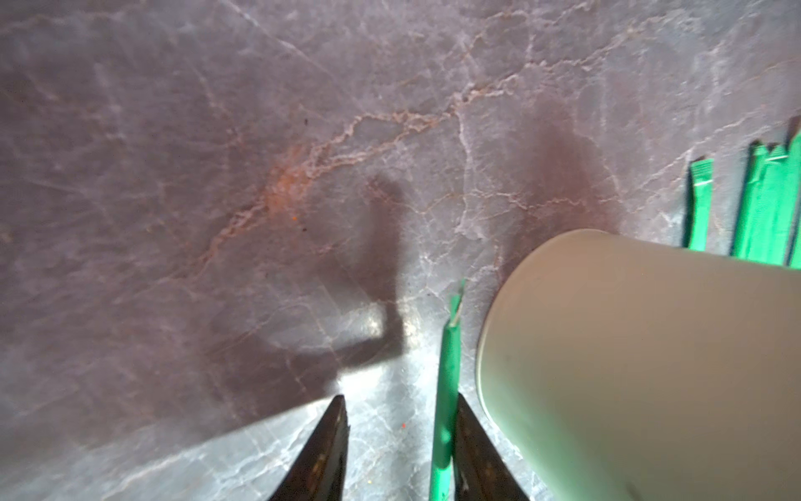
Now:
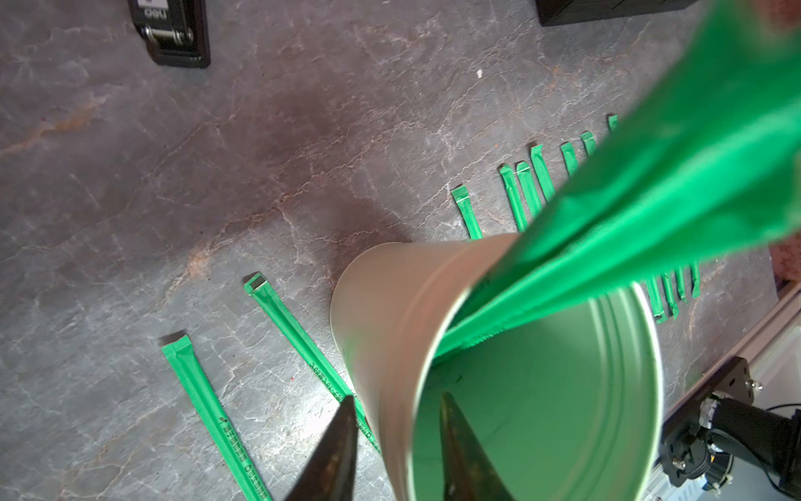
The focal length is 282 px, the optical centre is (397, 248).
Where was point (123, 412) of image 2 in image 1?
[96, 466]
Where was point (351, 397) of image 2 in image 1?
moved
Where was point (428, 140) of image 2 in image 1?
[697, 61]
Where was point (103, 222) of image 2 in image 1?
[72, 20]
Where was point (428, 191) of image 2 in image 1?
[665, 155]
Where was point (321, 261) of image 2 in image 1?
[494, 237]
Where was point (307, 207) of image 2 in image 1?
[502, 127]
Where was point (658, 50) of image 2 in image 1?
out of view
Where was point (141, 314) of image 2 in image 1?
[152, 277]
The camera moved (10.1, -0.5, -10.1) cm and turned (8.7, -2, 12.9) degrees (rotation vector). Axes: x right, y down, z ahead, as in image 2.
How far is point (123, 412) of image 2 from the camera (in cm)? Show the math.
Same point in image 1: (96, 466)
Lens distortion: small, but non-square pixels can throw off triangulation
Depth by eye ~ 17.4 cm
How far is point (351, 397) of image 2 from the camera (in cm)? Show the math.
Same point in image 1: it moved, so can't triangulate
Depth by eye ~ 9.3 cm
